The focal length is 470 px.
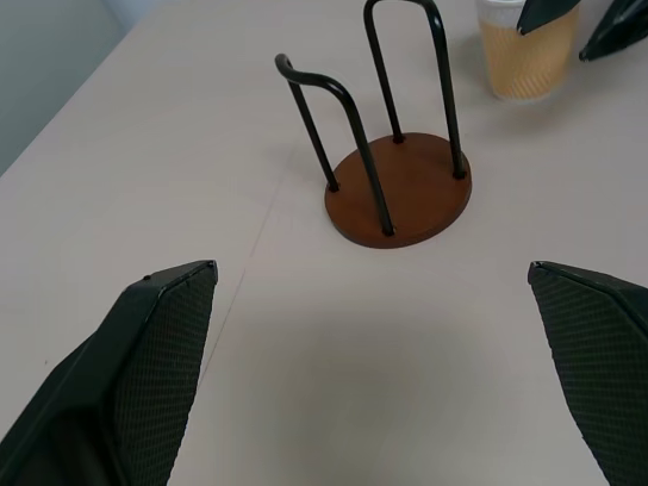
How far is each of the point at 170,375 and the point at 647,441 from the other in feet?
0.237

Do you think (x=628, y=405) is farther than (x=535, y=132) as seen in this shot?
No

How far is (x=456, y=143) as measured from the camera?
32.0 centimetres

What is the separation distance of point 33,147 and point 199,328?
0.669m

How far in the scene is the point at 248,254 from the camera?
0.365m

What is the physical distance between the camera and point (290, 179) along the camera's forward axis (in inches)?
15.93

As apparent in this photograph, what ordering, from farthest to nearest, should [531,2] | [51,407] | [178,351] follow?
[531,2] → [178,351] → [51,407]

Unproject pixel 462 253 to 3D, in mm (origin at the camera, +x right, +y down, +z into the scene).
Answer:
(90, 7, 306)

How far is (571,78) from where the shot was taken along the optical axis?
14.66 inches

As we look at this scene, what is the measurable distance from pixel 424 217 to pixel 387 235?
2.8 centimetres

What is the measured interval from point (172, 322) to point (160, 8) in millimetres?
931

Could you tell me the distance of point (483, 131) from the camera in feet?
1.208

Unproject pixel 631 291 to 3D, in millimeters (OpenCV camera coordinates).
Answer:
(50, 8, 76)

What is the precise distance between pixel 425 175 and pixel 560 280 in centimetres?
26.4

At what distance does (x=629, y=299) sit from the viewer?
7.4cm

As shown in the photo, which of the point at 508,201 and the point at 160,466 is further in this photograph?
the point at 508,201

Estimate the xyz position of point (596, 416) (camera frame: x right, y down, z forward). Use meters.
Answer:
(0.047, 0.030, 0.080)

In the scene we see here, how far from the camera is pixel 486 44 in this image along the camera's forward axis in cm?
35.8

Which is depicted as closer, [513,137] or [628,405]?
[628,405]

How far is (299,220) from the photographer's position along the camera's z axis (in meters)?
0.371

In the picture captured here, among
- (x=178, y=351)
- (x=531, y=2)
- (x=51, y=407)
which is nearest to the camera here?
(x=51, y=407)

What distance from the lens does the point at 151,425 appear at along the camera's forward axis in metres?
0.068
